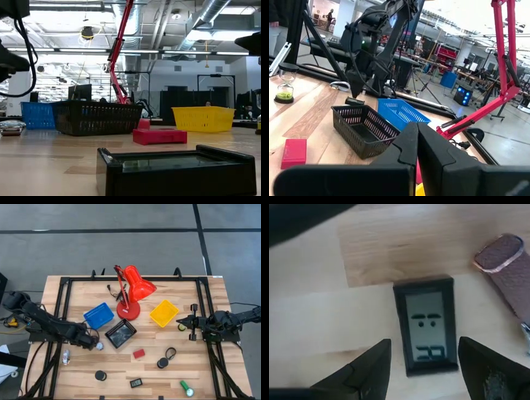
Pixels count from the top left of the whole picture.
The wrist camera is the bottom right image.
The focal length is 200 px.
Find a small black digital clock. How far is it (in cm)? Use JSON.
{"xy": [425, 333], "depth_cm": 12.4}
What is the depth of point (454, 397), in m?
0.154
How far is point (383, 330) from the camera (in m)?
0.136
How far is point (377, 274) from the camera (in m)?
0.125
